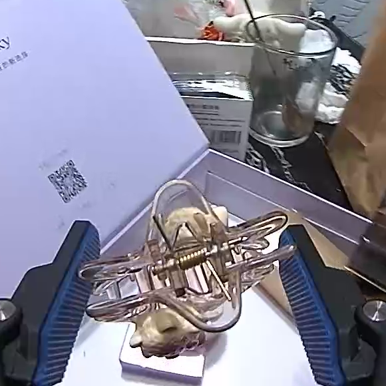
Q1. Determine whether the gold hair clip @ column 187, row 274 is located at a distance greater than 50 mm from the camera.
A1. yes

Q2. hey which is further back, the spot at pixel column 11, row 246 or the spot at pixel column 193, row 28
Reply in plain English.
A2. Depth comparison of the spot at pixel column 11, row 246 and the spot at pixel column 193, row 28: the farther is the spot at pixel column 193, row 28.

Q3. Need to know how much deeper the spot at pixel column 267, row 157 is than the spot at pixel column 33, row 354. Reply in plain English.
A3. Subtracting the depth of the spot at pixel column 33, row 354 from that of the spot at pixel column 267, row 157 gives 314 mm.

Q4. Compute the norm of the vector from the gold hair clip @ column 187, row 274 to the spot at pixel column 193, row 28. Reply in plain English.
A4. The real-world distance between the gold hair clip @ column 187, row 274 and the spot at pixel column 193, row 28 is approximately 338 mm.

